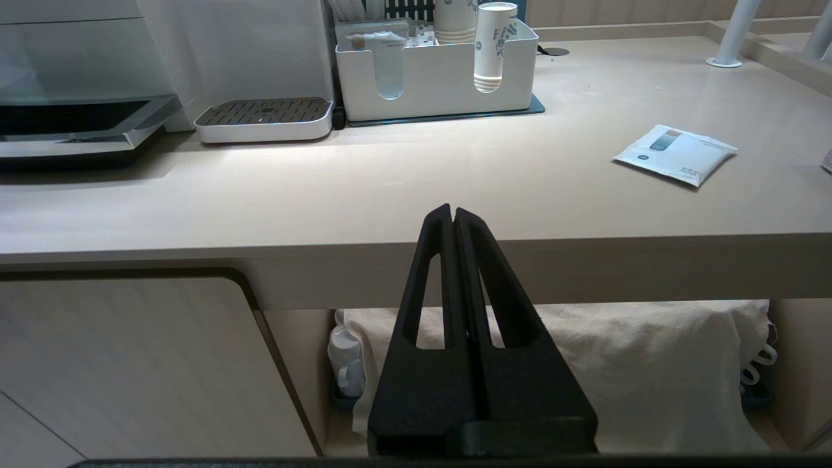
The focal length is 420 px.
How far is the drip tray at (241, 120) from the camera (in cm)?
58.8
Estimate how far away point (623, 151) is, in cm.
52.8
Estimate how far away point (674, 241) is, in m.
0.404
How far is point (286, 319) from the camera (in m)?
0.568
